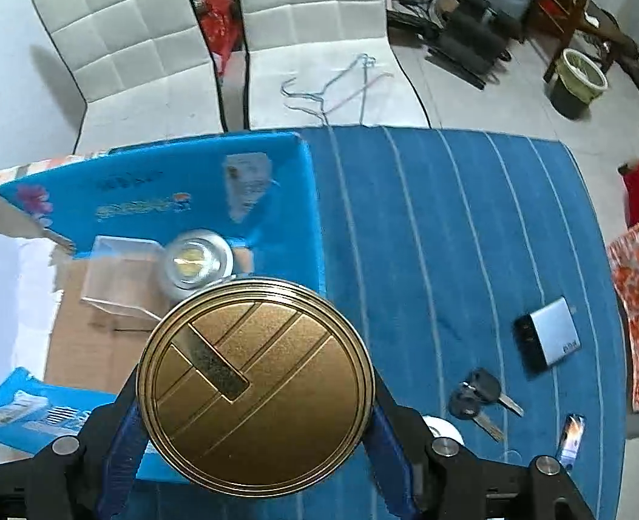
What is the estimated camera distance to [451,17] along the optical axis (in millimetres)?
1311

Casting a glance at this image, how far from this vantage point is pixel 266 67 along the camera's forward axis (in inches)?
35.07

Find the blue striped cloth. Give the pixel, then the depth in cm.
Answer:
[439, 226], 38.1 cm

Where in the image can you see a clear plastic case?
(120, 280)

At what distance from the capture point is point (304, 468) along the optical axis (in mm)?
88

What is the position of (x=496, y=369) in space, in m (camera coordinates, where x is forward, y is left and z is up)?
(0.328, -0.178, -0.102)

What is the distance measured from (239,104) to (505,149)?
75.4cm

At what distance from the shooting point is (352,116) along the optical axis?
817 millimetres

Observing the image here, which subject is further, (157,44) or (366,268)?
(157,44)

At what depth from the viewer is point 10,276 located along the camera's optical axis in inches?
11.76

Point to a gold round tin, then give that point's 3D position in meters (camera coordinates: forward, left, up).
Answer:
(255, 387), at (0.089, 0.015, -0.032)

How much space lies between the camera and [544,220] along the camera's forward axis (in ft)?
1.265

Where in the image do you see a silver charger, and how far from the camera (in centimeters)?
(548,330), 31.3 centimeters

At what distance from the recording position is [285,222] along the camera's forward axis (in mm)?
303

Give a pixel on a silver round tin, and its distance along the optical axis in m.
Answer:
(196, 265), 0.299 m

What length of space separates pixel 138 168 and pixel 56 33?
829mm

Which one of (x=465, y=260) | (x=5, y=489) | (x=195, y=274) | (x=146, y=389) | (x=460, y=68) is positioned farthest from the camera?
(x=460, y=68)

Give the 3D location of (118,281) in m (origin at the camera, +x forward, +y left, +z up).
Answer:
(0.307, 0.183, -0.019)

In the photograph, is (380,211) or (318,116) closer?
(380,211)

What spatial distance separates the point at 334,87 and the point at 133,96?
55.8cm

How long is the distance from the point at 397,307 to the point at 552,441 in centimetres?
22.7

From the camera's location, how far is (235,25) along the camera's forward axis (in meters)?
1.446
